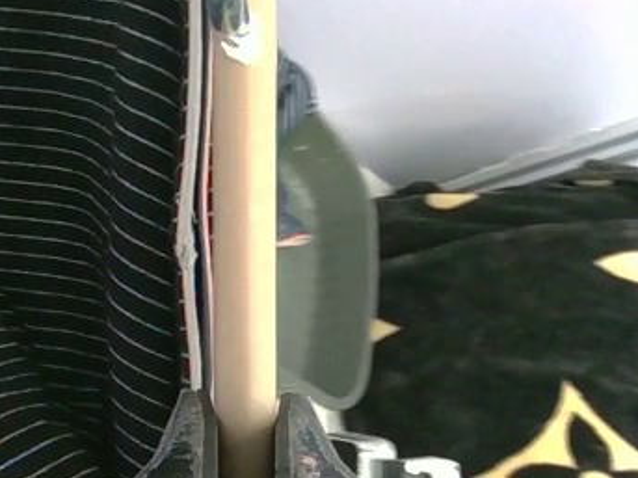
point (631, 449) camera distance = 0.61 m
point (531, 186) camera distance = 0.78 m
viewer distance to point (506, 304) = 0.67 m
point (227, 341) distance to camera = 0.12 m
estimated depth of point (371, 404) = 0.68 m
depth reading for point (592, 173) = 0.79 m
